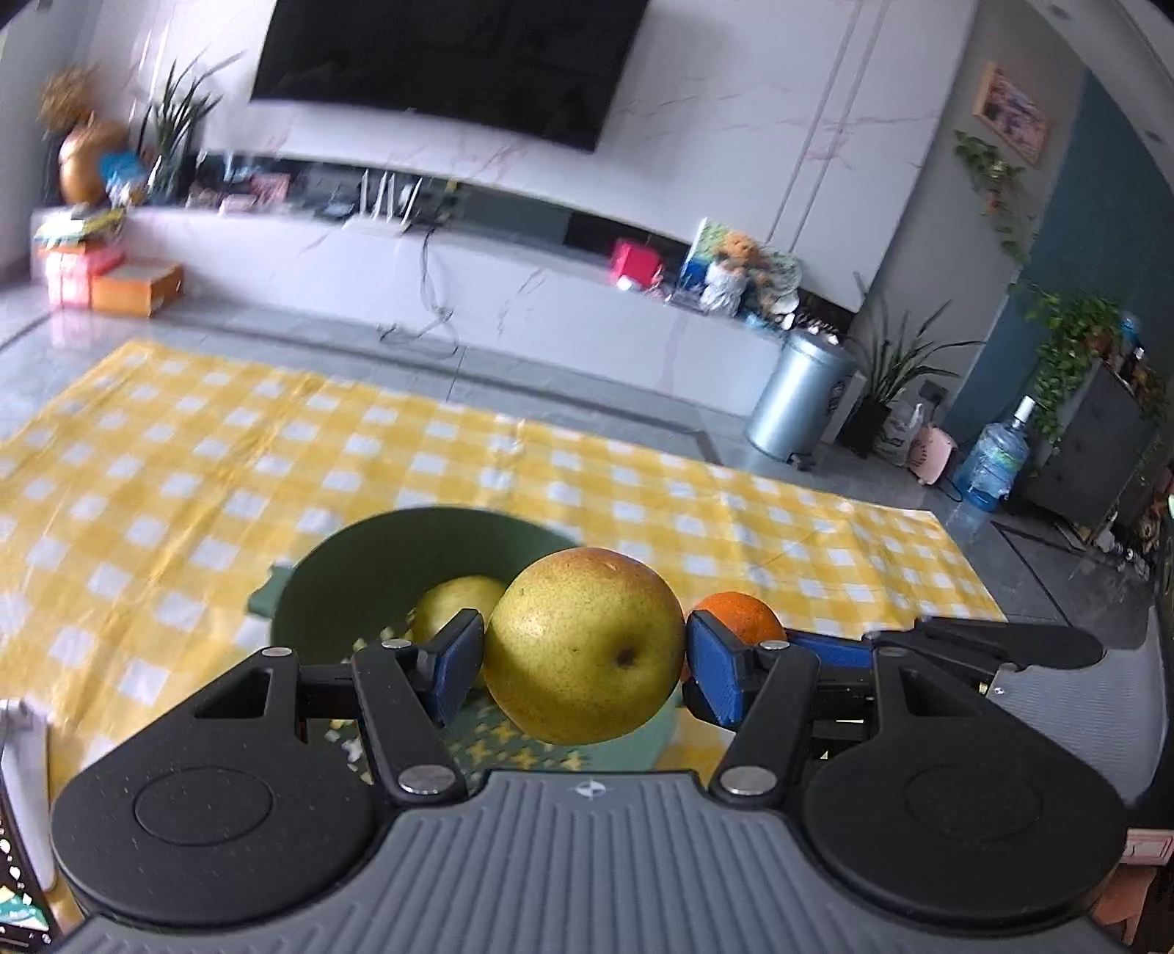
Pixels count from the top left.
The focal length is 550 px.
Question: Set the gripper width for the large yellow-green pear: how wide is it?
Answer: Around 5.2cm.

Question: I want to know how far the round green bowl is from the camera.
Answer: Around 29.8cm.

